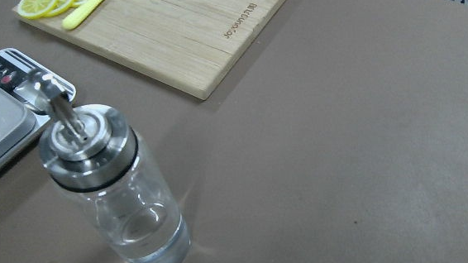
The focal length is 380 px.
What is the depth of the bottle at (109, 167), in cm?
22.1
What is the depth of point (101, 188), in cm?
21.6
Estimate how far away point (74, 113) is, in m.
0.20
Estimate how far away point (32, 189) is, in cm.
39.1
